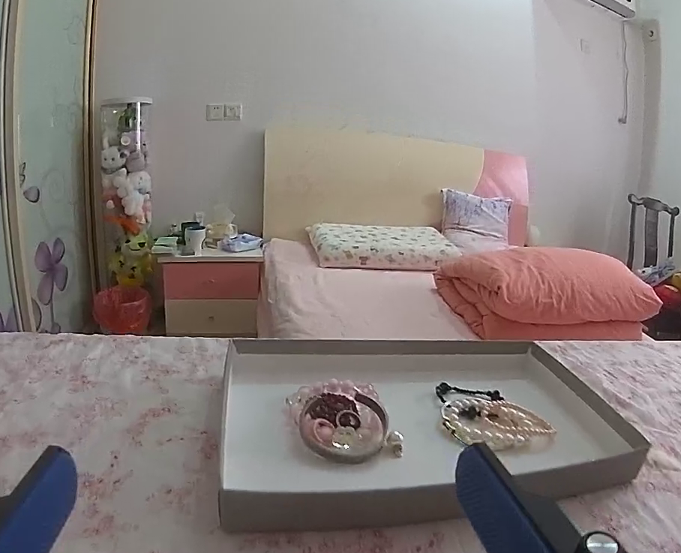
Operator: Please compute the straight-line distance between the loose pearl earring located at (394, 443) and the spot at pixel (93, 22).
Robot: 243 cm.
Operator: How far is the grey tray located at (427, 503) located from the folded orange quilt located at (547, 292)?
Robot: 119 cm.
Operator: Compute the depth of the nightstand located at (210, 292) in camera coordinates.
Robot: 200 cm.
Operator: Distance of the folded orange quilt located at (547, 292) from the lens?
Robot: 129 cm.
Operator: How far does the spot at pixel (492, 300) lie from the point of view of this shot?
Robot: 133 cm.
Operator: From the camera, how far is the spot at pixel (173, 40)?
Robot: 199 cm.
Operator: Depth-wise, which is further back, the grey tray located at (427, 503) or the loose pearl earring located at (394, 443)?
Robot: The loose pearl earring.
